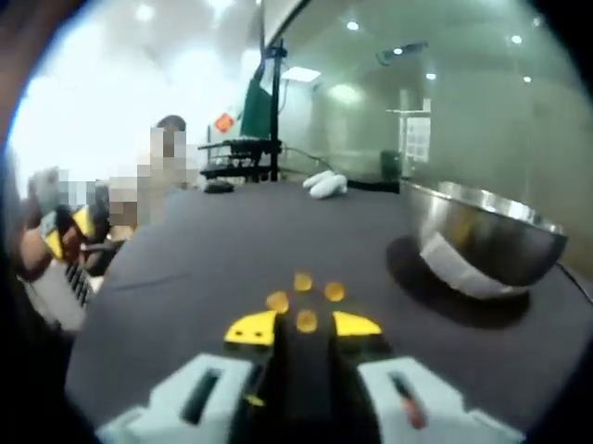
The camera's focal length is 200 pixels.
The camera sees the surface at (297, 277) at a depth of 17.4 cm.
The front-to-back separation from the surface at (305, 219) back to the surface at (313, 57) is 56.6 cm.
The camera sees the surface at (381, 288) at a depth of 15.8 cm.
